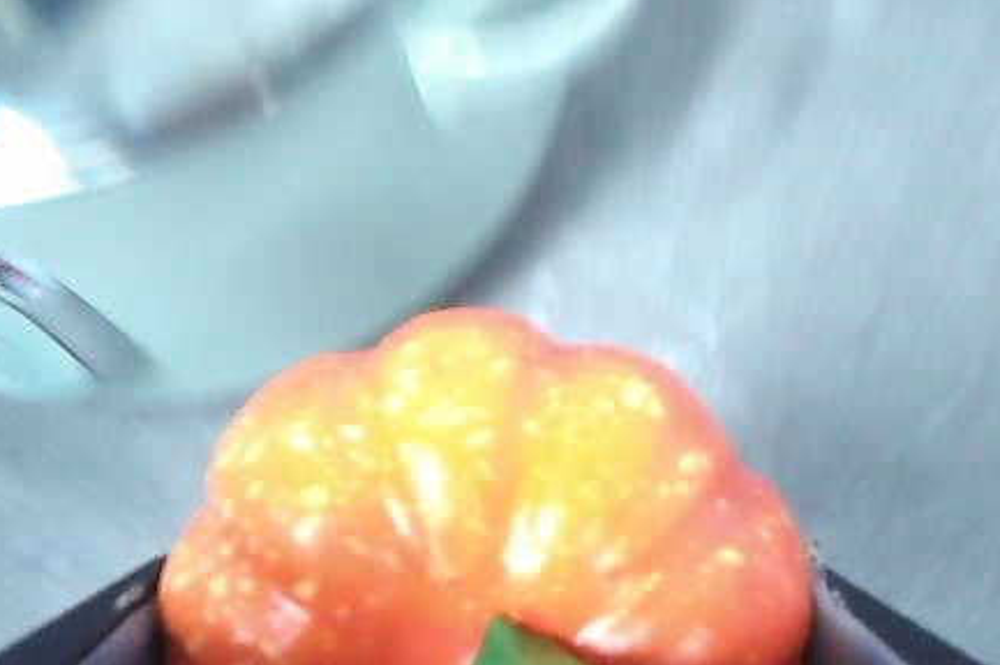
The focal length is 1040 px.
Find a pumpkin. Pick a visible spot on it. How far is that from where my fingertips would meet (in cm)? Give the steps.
Where the fingertips would meet: at (483, 585), depth ≈ 13.4 cm
Pumpkin: at (488, 622), depth ≈ 11.1 cm
Forward = object depth − fingertip depth = 11.1 − 13.4 = -2.3 cm
Right of the fingertips ≈ 0.1 cm
Down from the fingertips ≈ 0.0 cm
Total distance = √(forward² + right² + down²) = √((-2.3)² + 0.1² + 0.0²) = 2.3 cm
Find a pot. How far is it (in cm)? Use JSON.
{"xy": [192, 206], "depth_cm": 22.3}
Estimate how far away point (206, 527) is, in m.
0.122
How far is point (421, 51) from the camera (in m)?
0.226
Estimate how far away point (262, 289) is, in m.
0.259
